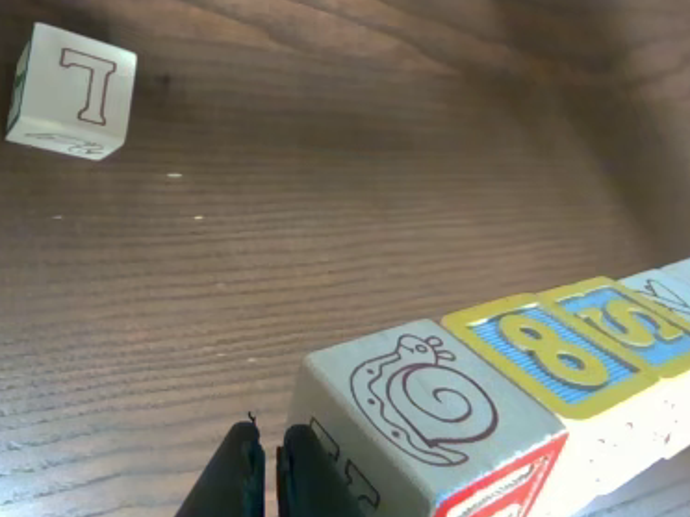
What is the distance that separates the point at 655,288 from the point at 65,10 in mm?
190

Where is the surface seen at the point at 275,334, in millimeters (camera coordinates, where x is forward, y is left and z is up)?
(237, 28, -30)

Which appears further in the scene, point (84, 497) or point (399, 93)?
point (399, 93)

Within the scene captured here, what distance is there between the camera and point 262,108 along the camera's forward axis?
0.236 m

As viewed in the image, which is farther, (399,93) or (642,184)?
(642,184)

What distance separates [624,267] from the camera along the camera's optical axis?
15.84 inches

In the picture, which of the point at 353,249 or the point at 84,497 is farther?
the point at 353,249

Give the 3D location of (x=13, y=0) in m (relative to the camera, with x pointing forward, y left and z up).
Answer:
(0.178, 0.106, 0.082)

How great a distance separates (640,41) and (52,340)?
41.6cm

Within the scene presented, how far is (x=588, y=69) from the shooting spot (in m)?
0.384

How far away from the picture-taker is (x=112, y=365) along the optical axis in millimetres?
196

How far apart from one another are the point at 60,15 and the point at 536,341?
0.177 metres

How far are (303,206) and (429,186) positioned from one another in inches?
2.95

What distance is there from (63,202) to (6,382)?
0.059m

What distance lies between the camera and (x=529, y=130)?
344 millimetres

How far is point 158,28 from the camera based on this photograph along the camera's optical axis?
209 millimetres

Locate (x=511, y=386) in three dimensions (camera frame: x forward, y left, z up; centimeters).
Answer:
(9.6, -2.5, -1.9)

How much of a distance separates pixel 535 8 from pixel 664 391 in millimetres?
298

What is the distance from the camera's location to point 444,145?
301 millimetres

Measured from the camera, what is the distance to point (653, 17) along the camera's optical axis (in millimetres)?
437

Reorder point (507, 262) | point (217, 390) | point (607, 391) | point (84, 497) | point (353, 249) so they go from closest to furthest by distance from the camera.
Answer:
point (607, 391) < point (84, 497) < point (217, 390) < point (353, 249) < point (507, 262)

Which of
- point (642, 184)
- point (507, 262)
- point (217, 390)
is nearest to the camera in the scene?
point (217, 390)

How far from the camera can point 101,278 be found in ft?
0.637
